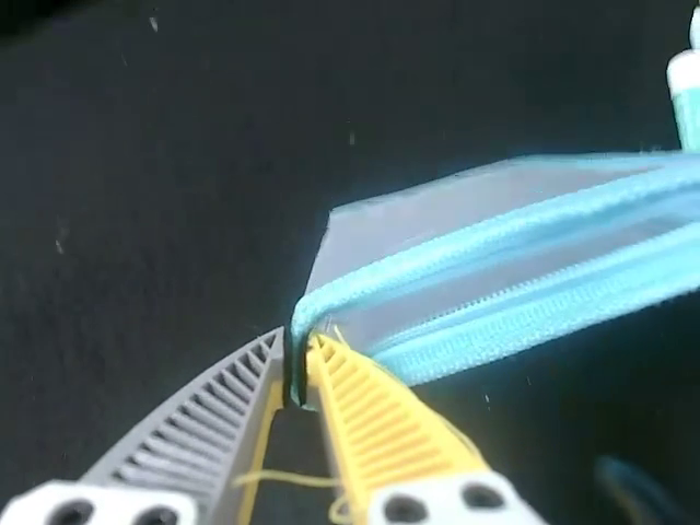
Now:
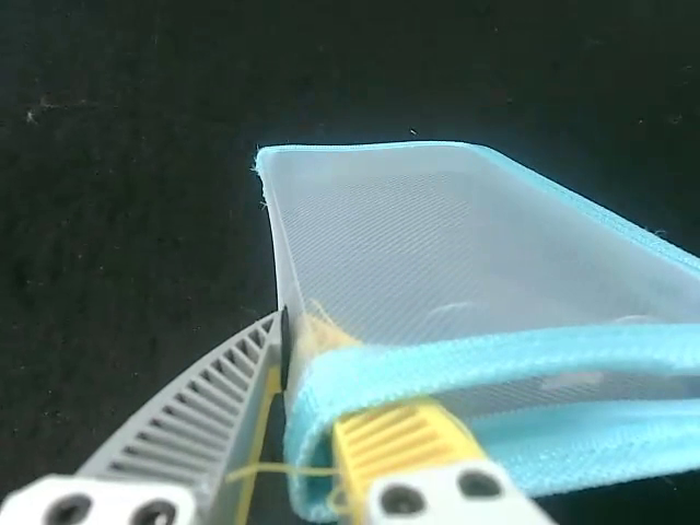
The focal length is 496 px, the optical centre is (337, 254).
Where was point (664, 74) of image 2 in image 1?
out of view
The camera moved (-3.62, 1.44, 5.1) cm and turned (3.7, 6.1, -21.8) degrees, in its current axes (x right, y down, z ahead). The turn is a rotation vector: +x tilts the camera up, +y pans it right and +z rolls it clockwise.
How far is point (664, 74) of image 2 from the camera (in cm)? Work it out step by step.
In image 1: out of view, so can't triangulate
Depth by eye: about 33.3 cm
